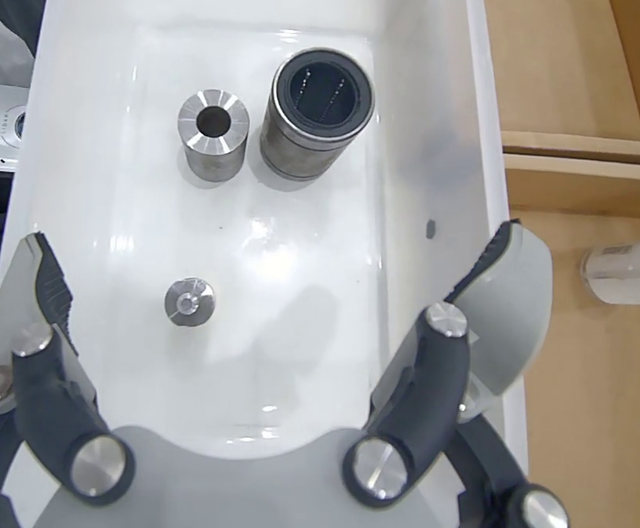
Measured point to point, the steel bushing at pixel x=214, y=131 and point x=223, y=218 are 61 millimeters apart.
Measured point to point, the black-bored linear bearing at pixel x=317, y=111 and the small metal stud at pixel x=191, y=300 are 123 millimeters apart.
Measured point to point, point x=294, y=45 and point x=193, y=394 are 241 millimeters apart.
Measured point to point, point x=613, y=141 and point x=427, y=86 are 105 millimeters apart.
